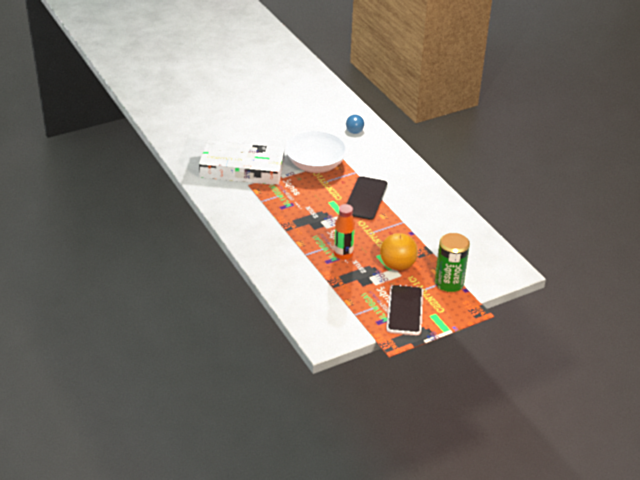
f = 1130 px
the ball near (355, 123) distance to camera (m): 2.89
the box near (242, 162) distance to camera (m): 2.74
the can near (452, 262) distance to camera (m): 2.40
the bowl near (316, 150) distance to camera (m): 2.85
the point at (105, 441) distance to camera (m): 2.93
